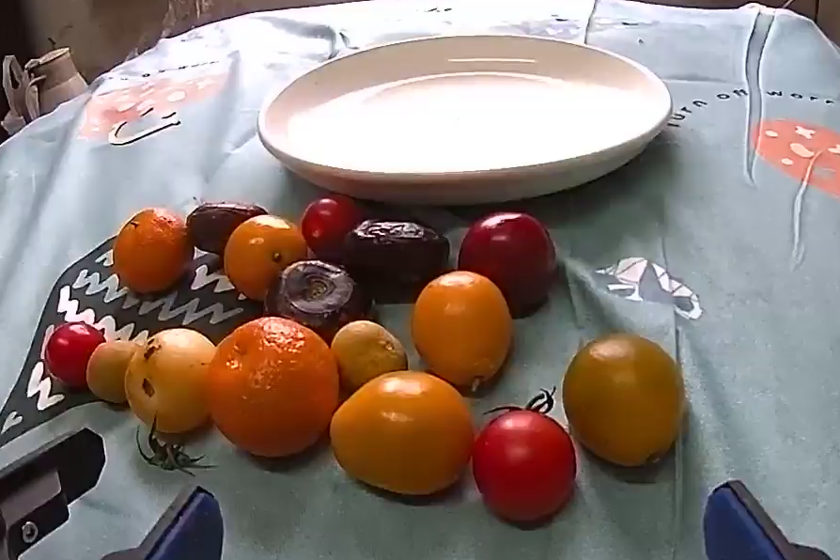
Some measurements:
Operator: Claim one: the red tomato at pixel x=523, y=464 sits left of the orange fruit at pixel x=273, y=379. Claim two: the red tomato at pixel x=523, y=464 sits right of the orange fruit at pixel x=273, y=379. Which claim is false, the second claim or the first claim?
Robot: the first claim
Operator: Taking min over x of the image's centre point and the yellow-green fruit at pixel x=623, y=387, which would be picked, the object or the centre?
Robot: the centre
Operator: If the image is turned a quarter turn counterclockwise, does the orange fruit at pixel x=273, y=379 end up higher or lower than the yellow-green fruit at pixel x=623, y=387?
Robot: lower
